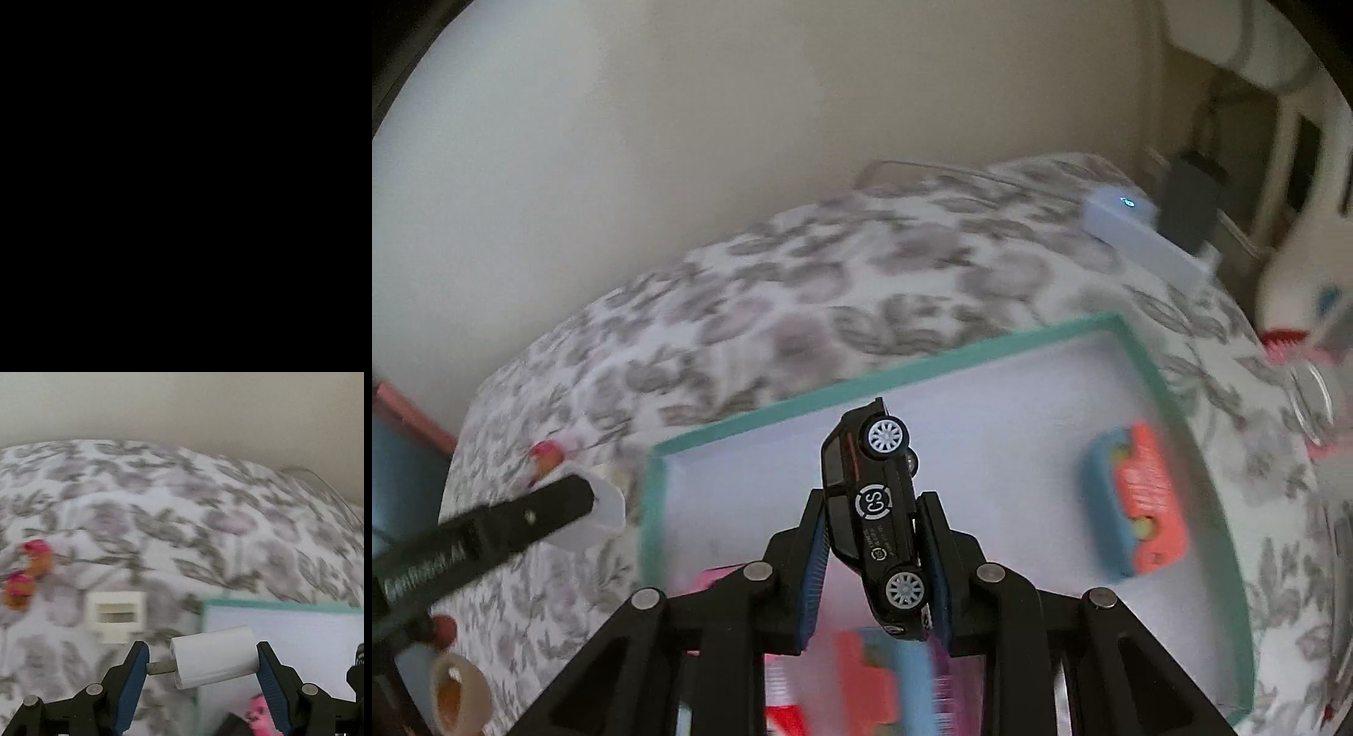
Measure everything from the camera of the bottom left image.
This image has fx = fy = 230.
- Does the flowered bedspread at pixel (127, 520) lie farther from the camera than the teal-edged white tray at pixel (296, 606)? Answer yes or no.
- yes
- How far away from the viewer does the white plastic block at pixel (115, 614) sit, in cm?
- 18.5 centimeters
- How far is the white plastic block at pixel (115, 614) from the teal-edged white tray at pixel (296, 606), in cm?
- 17.5 centimeters
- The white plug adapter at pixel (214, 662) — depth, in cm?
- 9.7 centimeters
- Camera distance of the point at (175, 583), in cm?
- 22.0 centimeters
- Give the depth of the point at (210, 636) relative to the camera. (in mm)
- 107 millimeters
